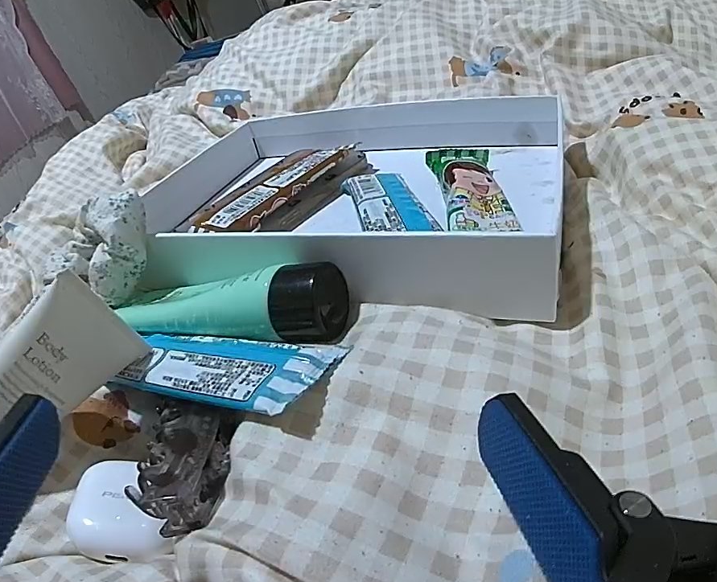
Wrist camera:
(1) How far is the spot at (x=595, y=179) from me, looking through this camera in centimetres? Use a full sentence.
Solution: The estimated depth of the spot at (x=595, y=179) from the camera is 28.3 cm.
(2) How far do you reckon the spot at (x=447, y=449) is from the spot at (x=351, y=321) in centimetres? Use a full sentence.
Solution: Measured point to point, the spot at (x=447, y=449) and the spot at (x=351, y=321) are 8.0 cm apart.
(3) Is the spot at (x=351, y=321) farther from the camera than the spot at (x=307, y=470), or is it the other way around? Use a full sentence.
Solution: Checking the spot at (x=351, y=321) against the spot at (x=307, y=470), the farther from the camera turns out to be the spot at (x=351, y=321).
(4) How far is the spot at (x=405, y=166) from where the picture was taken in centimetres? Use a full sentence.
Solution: From the lens, the spot at (x=405, y=166) is about 34.0 cm away.
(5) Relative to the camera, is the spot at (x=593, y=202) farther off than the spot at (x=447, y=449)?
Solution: yes
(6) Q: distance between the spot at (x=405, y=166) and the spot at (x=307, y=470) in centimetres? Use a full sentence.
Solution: The 3D distance between the spot at (x=405, y=166) and the spot at (x=307, y=470) comes to 25.0 cm.
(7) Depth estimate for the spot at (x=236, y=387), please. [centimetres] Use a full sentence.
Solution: Relative to the camera, the spot at (x=236, y=387) sits at a depth of 16.4 cm.
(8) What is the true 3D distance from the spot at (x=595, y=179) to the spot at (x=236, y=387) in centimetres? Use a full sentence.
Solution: The straight-line distance between the spot at (x=595, y=179) and the spot at (x=236, y=387) is 24.8 cm.
